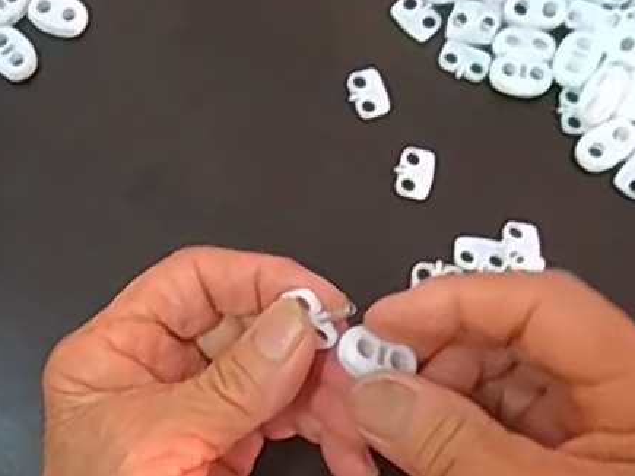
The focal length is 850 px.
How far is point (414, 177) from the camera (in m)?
0.30
